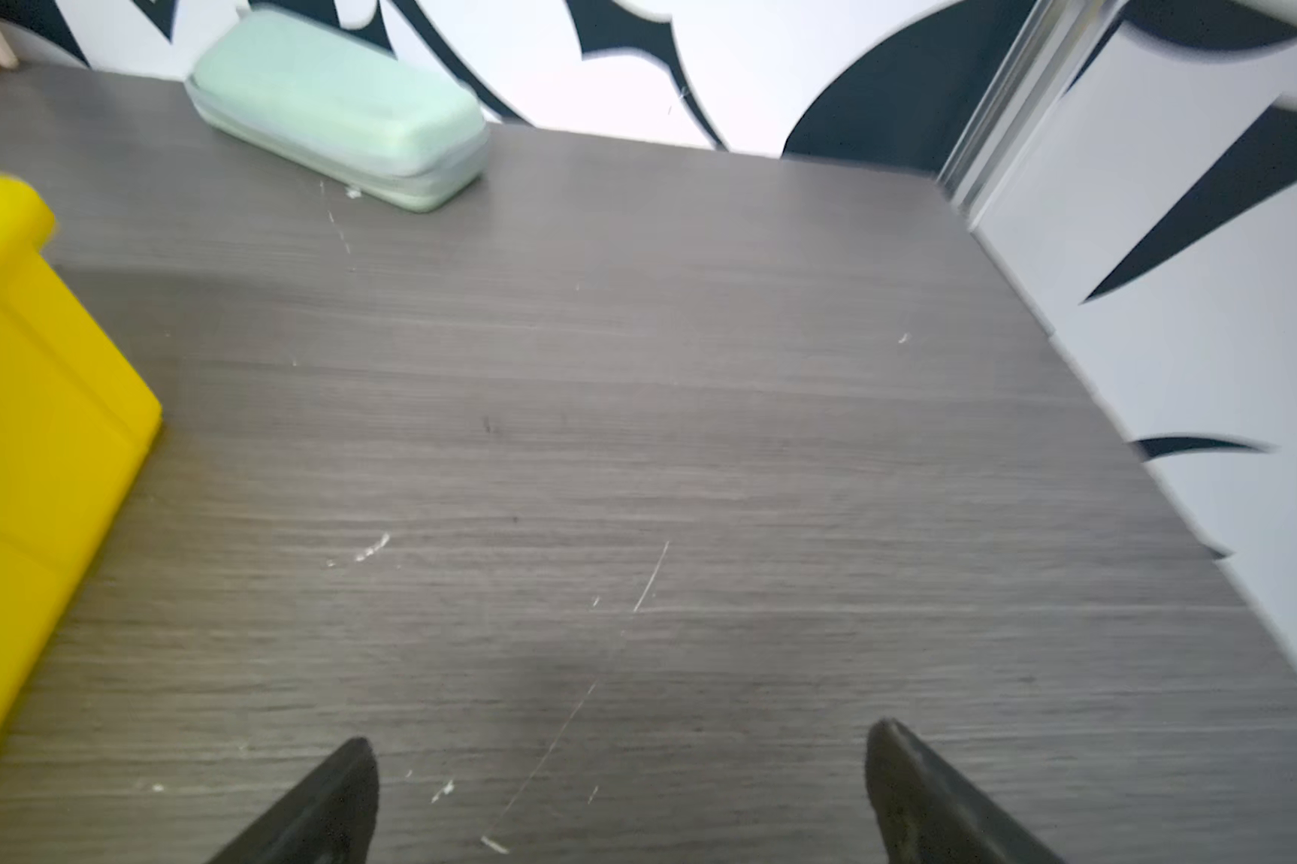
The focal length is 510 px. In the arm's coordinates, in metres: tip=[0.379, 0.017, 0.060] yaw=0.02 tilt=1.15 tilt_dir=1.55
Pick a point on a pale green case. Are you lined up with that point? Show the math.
Pale green case: pixel (373, 120)
Where the gripper would land if lowered straight down: (610, 781)
Gap right in the picture ≈ -0.119 m
Gap up in the picture ≈ 0.246 m
Picture right, in the arm's axes = (cos(yaw), sin(yaw)) = (cos(0.02), sin(0.02)) = (1.000, 0.020)
Picture up, in the arm's axes = (-sin(yaw), cos(yaw)) = (-0.020, 1.000)
Move = gap right × picture right + gap up × picture up = -0.119 × (1.000, 0.020) + 0.246 × (-0.020, 1.000) = (-0.124, 0.244) m
Goal = tip + move = (0.379, 0.017) + (-0.124, 0.244) = (0.255, 0.261) m
Distance to move = √((-0.124)² + 0.244²) = 0.274 m
Lined up (within 0.02 m)? 0.274 ≥ 0.02, so no
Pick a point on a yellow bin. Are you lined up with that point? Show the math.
Yellow bin: pixel (48, 415)
Where the gripper would land if lowered straight down: (610, 781)
Gap right in the picture ≈ -0.154 m
Gap up in the picture ≈ 0.072 m
Picture right, in the arm's axes = (cos(yaw), sin(yaw)) = (cos(0.02), sin(0.02)) = (1.000, 0.020)
Picture up, in the arm's axes = (-sin(yaw), cos(yaw)) = (-0.020, 1.000)
Move = gap right × picture right + gap up × picture up = -0.154 × (1.000, 0.020) + 0.072 × (-0.020, 1.000) = (-0.155, 0.069) m
Goal = tip + move = (0.379, 0.017) + (-0.155, 0.069) = (0.224, 0.086) m
Distance to move = √((-0.155)² + 0.069²) = 0.170 m
Lined up (within 0.02 m)? 0.170 ≥ 0.02, so no
